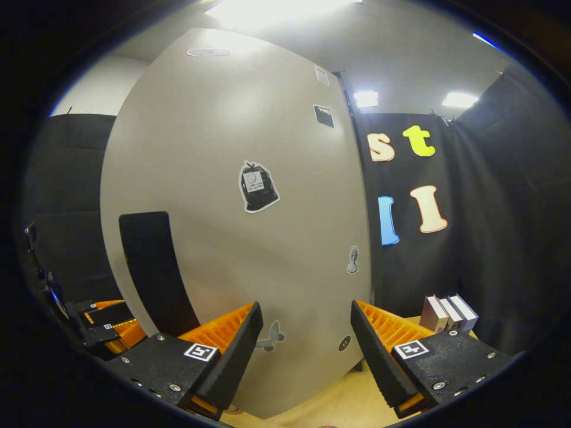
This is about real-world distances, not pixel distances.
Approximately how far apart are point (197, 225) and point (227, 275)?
0.050 metres

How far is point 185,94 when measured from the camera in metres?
0.118

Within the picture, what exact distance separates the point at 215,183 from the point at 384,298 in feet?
3.142

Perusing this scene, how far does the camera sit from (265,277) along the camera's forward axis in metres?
0.164

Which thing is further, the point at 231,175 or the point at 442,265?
the point at 442,265

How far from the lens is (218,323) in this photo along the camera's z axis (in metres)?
0.100

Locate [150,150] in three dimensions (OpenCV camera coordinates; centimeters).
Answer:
(-9.9, -5.2, 10.5)

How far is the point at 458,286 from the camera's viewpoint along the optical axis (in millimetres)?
610

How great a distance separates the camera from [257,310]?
132 mm

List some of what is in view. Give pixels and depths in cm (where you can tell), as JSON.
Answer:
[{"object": "cabinet door", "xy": [232, 208], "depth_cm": 15.0}, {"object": "tall dark handle strip", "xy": [151, 268]}]

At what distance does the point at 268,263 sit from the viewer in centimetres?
16.8

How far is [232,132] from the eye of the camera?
15.3 cm

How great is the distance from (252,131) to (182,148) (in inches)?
2.86

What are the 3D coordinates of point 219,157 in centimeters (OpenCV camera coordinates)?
(-5.5, -5.3, 14.4)

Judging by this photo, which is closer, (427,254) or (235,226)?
(235,226)

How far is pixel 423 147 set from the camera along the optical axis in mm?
871

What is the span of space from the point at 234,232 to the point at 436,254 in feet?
3.270

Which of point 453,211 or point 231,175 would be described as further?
point 453,211
